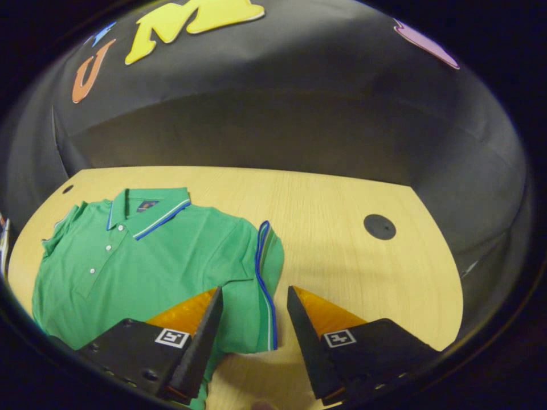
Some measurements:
**Question:** The point at x=384, y=287 — depth (cm)?
**Answer:** Approximately 15.8 cm

**Question:** Under 6.6 cm from the camera, the point at x=151, y=275?
**Answer:** No

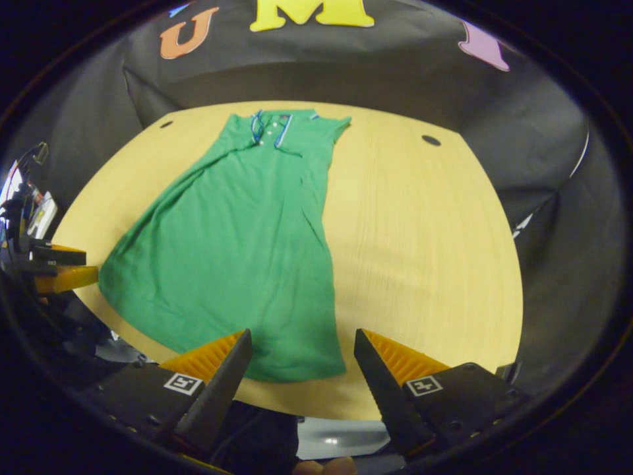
**Question:** The point at x=347, y=169 — depth (cm)?
**Answer:** Approximately 34.0 cm

**Question:** Under 10 cm from the camera, the point at x=372, y=316?
**Answer:** No

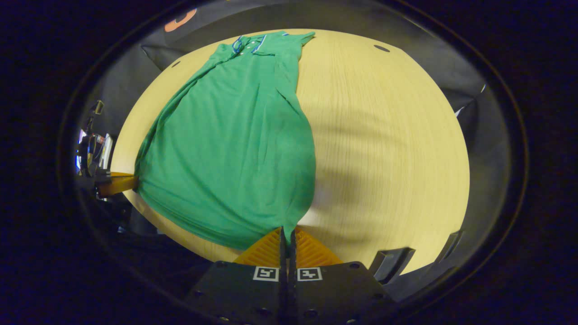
**Question:** The point at x=170, y=169 — depth (cm)?
**Answer:** Approximately 16.1 cm

**Question:** Under 39 cm from the camera, the point at x=301, y=63?
**Answer:** Yes

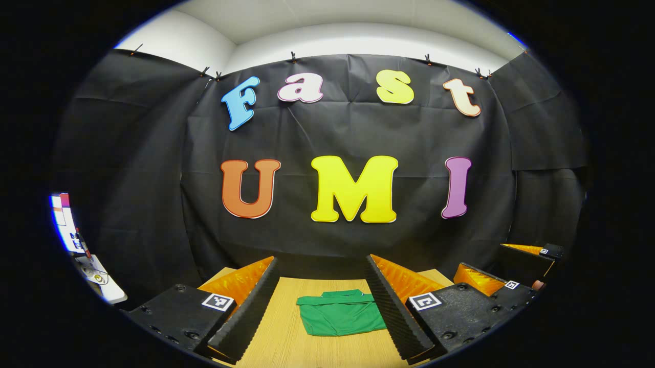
**Question:** The point at x=206, y=192 — depth (cm)?
**Answer:** Approximately 54.4 cm

**Question:** Under 31 cm from the camera, the point at x=442, y=254?
**Answer:** No

